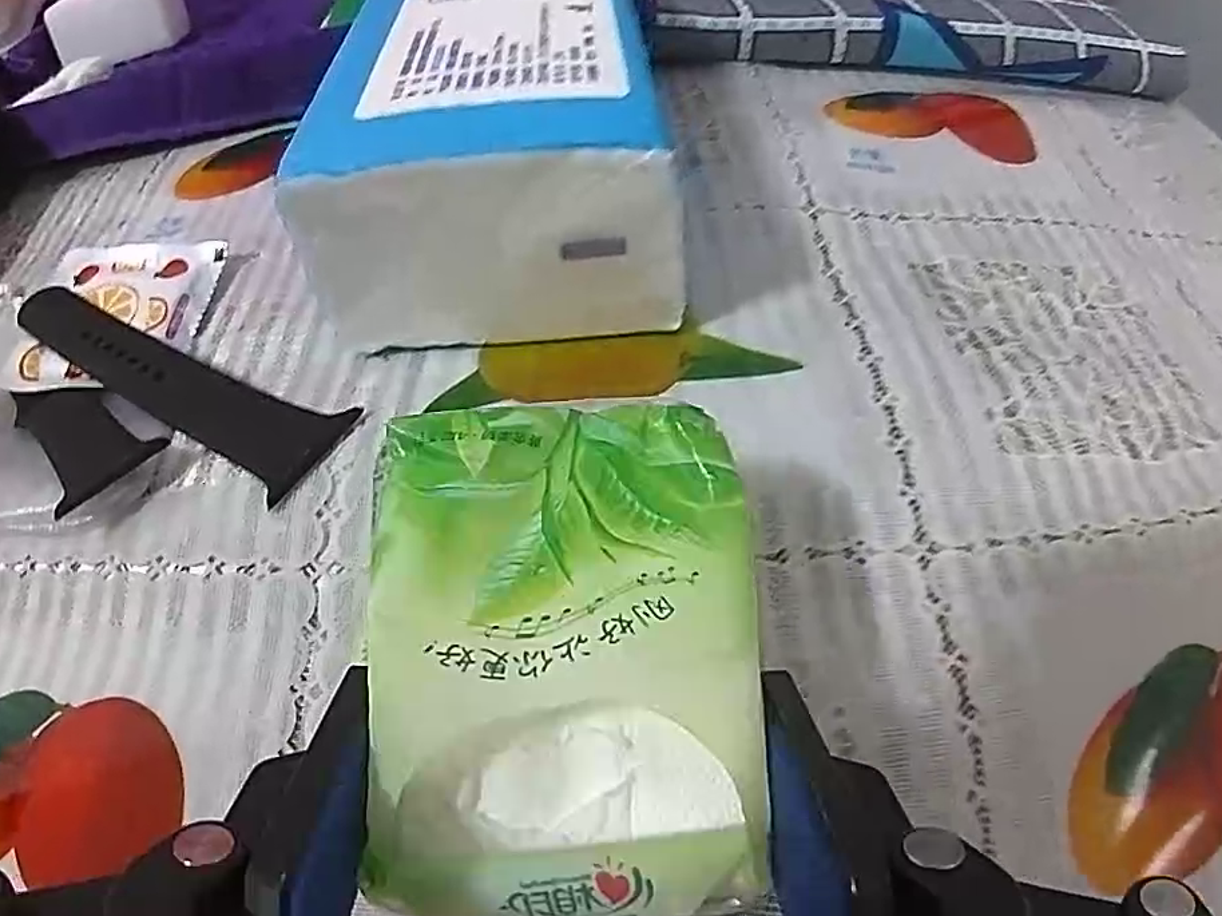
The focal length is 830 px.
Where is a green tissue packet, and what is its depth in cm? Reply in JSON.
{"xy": [563, 610], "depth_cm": 10.8}
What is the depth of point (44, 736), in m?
0.14
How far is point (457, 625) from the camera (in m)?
0.11
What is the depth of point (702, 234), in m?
0.23
